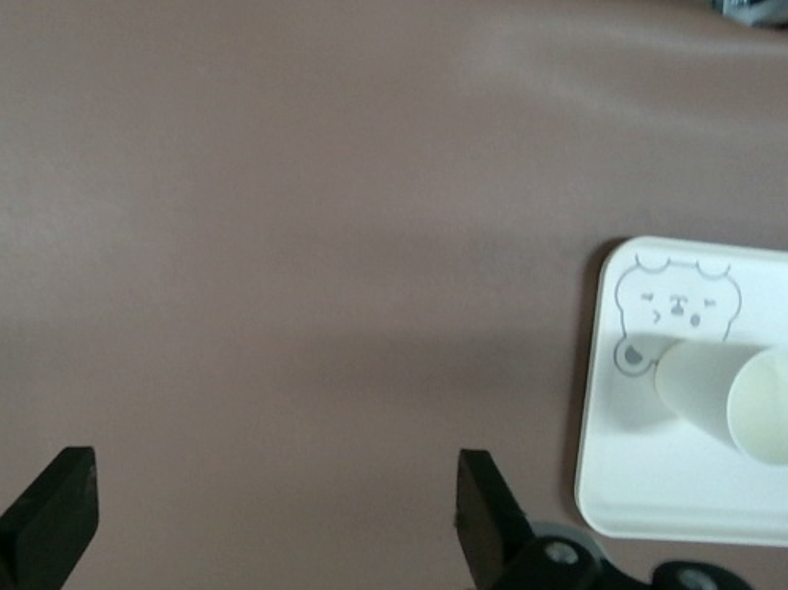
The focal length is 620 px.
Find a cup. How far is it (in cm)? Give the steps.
Pixel: (747, 394)
Opposite edges: (733, 446), (739, 345)
Size in the image = sqrt((739 - 733)**2 + (446 - 345)**2) = 101 px
Actual size ~ 6.4 cm
Depth = focal length * actual size / size in the image = 620 * 6.4 / 101 = 39.3 cm
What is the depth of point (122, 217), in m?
0.416
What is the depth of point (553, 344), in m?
0.451
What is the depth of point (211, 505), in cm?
42.6
